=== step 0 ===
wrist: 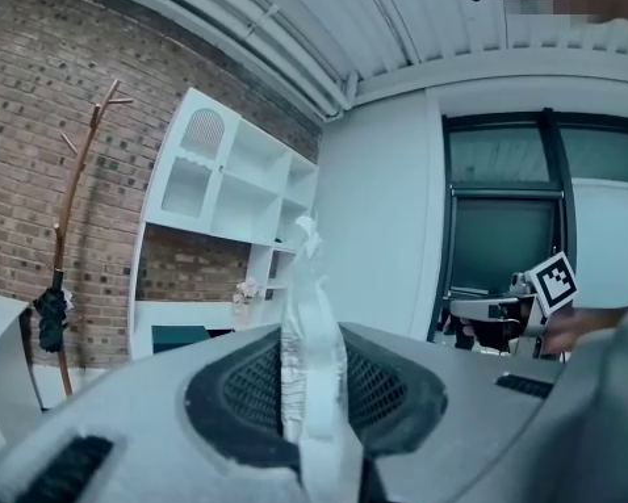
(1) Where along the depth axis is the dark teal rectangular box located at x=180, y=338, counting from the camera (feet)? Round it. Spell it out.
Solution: Two feet.
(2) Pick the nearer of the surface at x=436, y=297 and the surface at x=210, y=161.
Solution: The surface at x=210, y=161.
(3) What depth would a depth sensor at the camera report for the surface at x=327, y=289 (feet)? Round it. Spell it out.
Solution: Five feet.
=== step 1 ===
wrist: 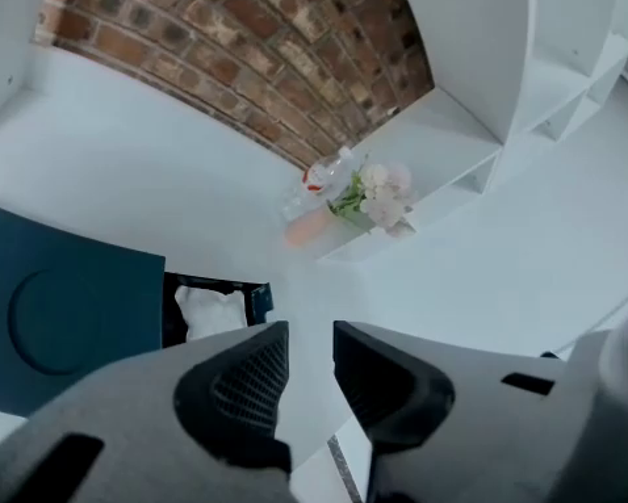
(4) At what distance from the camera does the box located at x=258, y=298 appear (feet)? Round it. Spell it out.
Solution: One foot.
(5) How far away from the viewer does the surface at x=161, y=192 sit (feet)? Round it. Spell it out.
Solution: One foot.
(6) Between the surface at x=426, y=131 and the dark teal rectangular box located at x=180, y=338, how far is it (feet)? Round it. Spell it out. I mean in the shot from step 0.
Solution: Six feet.
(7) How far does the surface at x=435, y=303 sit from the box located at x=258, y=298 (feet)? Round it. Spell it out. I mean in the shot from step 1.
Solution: Two feet.
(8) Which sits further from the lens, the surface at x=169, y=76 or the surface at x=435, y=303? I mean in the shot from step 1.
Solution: The surface at x=435, y=303.
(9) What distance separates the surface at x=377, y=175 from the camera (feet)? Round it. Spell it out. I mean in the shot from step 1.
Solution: One foot.
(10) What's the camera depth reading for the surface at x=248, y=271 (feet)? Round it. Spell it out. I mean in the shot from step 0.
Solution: Four feet.
